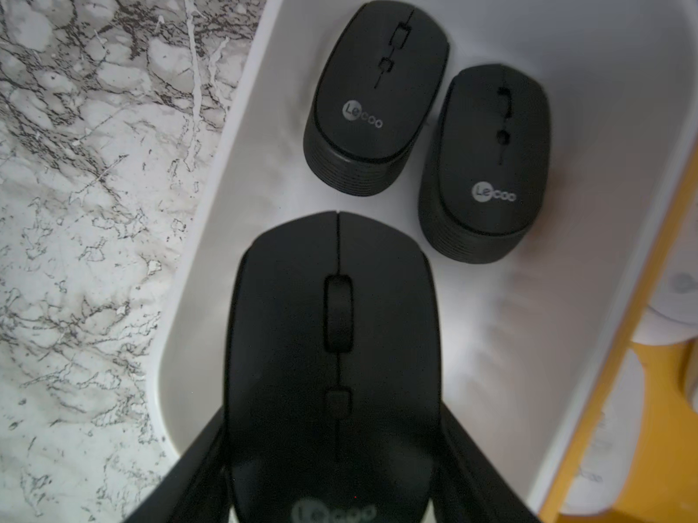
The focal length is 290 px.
nearer to lens (the spot at pixel column 90, row 161 / the black mouse at pixel column 331, row 344) = black mouse at pixel column 331, row 344
the black mouse at pixel column 331, row 344 to the spot at pixel column 181, row 341 straight line (inches) = 3.3
point-to-point distance the spot at pixel column 5, row 294–the spot at pixel column 90, row 161 (inches) = 3.8
deeper object, the spot at pixel column 419, row 343 vs the spot at pixel column 5, row 294 = spot at pixel column 5, row 294
the spot at pixel column 181, row 341 range from camera (inches) = 4.8
3D distance between the spot at pixel column 362, row 45 and the spot at pixel column 571, row 452 (inches) = 7.4
